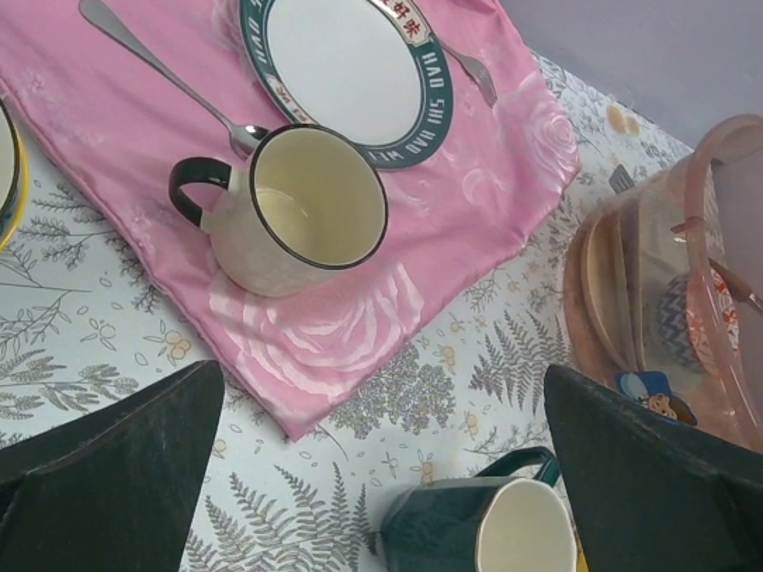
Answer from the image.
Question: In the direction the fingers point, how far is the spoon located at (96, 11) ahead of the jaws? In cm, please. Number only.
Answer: 28.5

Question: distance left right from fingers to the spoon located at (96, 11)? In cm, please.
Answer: left by 18.6

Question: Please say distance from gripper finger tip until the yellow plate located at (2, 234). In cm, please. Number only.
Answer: 18.9

